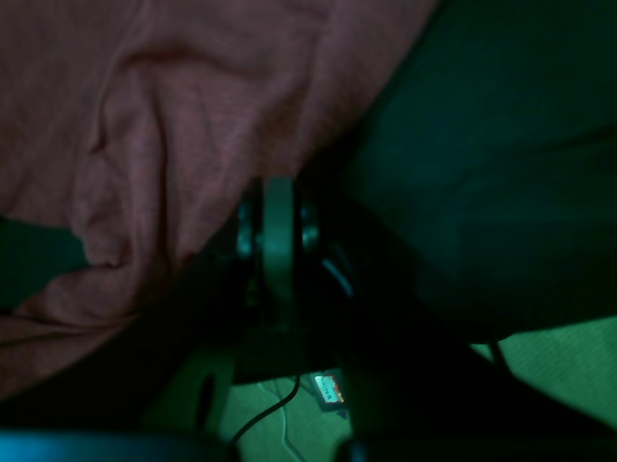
closer: the spot at [246, 222] or the T-shirt at pixel [133, 160] ... The spot at [246, 222]
Euclidean distance the T-shirt at pixel [133, 160] to the spot at [23, 338] ... 12 cm
the spot at [6, 326] vs the spot at [312, 65] nearer camera ... The spot at [312, 65]
depth order the spot at [12, 138] vs the spot at [547, 221] - farther ... The spot at [12, 138]
the spot at [270, 24] distance to camera ... 12 cm
depth to the spot at [23, 338] ... 17 cm
